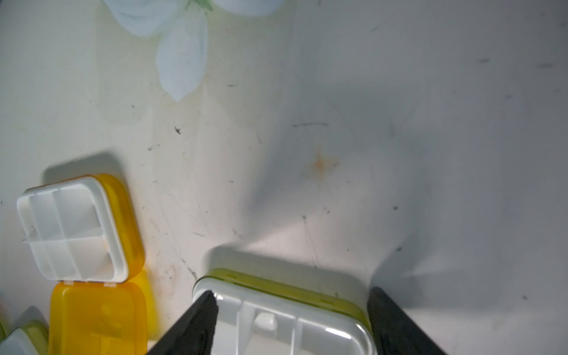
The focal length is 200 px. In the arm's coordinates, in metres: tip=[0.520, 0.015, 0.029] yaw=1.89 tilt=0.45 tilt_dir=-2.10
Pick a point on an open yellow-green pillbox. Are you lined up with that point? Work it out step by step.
Open yellow-green pillbox: at (277, 325)
Where the gripper would land: (295, 280)
Error right in the image: about -0.008 m
Error up in the image: about -0.022 m
Image right, in the arm's axes = (cos(yaw), sin(yaw)) = (cos(1.89), sin(1.89)) = (-0.314, 0.949)
Image up, in the arm's axes = (-sin(yaw), cos(yaw)) = (-0.949, -0.314)
Move = error right * image right + error up * image up = -0.008 * (-0.314, 0.949) + (-0.022) * (-0.949, -0.314) = (0.023, -0.001) m
Goal = tip + move = (0.520, 0.015) + (0.023, -0.001) = (0.543, 0.014) m
Length of the move = sqrt(0.023^2 + (-0.001)^2) = 0.023 m
Lined up (within 0.02 m)? 0.023 >= 0.02, so no
